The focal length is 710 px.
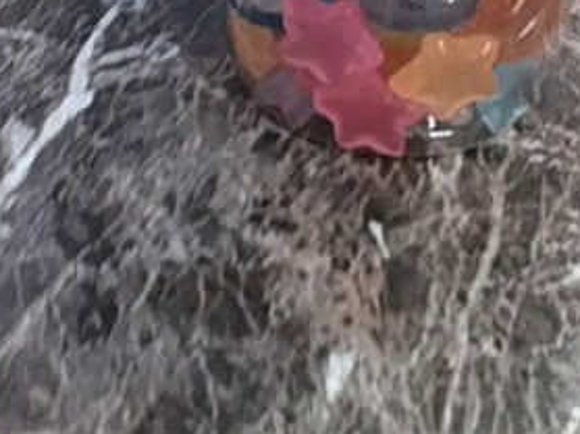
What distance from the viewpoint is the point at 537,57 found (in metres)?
0.13

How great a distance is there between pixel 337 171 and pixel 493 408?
59 mm

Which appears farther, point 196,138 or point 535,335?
point 196,138

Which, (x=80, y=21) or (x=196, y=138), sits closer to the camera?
(x=196, y=138)

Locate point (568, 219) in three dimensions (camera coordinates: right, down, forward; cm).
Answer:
(5.6, 0.1, 13.7)

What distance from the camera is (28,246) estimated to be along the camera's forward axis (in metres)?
0.14

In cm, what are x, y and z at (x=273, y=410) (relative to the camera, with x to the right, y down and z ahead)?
(-0.3, 3.2, 11.6)

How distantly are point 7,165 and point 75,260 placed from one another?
0.109 feet

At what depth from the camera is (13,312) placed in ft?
0.42

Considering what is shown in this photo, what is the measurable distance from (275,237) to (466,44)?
0.167 ft

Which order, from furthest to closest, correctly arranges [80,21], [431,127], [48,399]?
[80,21] → [431,127] → [48,399]

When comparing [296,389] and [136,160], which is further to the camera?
[136,160]

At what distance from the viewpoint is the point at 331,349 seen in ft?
0.40

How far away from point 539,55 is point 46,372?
111 mm

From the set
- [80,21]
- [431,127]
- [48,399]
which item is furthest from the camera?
[80,21]

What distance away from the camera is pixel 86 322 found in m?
0.13

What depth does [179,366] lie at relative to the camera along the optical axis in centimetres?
12.1

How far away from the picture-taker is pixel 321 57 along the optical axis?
5.12 inches

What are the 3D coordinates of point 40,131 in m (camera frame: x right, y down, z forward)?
(-0.057, -0.019, 0.157)

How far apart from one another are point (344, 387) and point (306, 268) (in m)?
0.03

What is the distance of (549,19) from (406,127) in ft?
0.12

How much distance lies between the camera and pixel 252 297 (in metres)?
0.13

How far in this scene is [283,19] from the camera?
128mm
